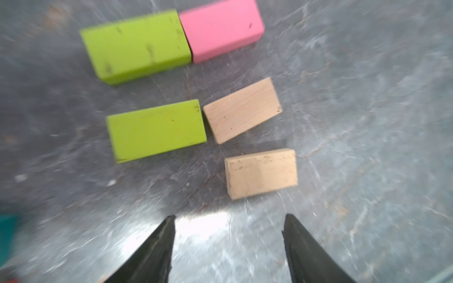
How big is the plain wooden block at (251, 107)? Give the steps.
Physical size ~ 5.9 cm
Edges: (210, 126), (276, 96)
Size in pixels = sqrt((276 - 210)**2 + (126 - 96)**2) = 72 px
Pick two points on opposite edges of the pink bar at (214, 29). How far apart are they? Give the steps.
Physical size ~ 6.0 cm
Edges: (187, 38), (260, 15)
Size in pixels = sqrt((260 - 187)**2 + (38 - 15)**2) = 77 px
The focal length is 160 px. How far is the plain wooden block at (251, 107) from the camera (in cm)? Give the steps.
Distance from the camera = focal length * physical size / size in pixels = 160 * 5.9 / 72 = 13.1 cm
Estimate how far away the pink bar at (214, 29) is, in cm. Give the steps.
Distance from the camera = focal length * physical size / size in pixels = 160 * 6.0 / 77 = 12.5 cm
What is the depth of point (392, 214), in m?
0.185
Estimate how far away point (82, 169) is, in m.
0.111
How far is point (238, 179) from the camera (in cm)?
12.4
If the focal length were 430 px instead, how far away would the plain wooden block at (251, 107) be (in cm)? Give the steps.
Distance from the camera = focal length * physical size / size in pixels = 430 * 5.9 / 72 = 35.2 cm
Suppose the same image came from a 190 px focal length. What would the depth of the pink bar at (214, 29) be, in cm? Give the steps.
Distance from the camera = focal length * physical size / size in pixels = 190 * 6.0 / 77 = 14.8 cm
